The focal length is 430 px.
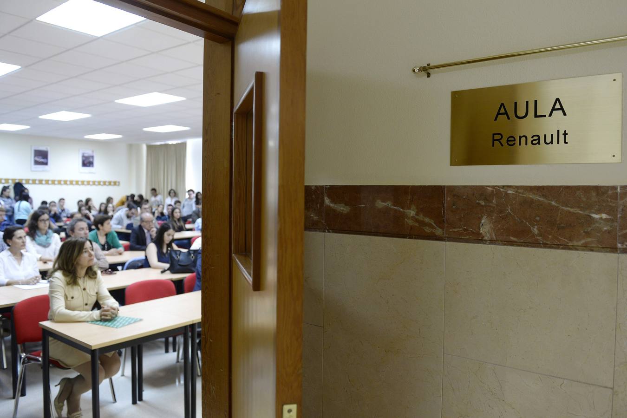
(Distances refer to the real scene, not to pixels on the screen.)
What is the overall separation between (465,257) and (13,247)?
522 centimetres

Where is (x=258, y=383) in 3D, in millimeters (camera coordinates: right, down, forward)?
(-134, 428, 1058)

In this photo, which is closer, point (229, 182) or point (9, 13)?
point (229, 182)

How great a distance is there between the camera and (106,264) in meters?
5.44

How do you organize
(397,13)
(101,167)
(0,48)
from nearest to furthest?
(397,13) → (0,48) → (101,167)

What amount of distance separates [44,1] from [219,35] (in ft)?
11.0

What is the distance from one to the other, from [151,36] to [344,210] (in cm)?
406

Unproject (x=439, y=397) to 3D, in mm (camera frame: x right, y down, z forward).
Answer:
(418, 628, 1436)

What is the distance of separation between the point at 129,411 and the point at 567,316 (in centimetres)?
355

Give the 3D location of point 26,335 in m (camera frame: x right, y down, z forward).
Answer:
(-2.40, 1.06, 3.61)

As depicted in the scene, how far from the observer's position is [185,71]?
609cm

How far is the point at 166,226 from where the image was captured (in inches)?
230

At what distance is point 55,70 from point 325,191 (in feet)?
20.4

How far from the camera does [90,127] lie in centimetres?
1247

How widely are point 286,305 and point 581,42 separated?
1088mm

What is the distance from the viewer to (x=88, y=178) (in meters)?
16.8

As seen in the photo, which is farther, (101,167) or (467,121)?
(101,167)

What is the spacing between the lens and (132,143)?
693 inches

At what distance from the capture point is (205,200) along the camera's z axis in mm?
1748

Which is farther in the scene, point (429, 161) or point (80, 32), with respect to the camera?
point (80, 32)

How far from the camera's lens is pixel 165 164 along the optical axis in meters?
16.7

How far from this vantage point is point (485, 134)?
1.36 meters

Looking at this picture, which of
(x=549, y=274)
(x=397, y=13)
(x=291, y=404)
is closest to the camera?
(x=291, y=404)
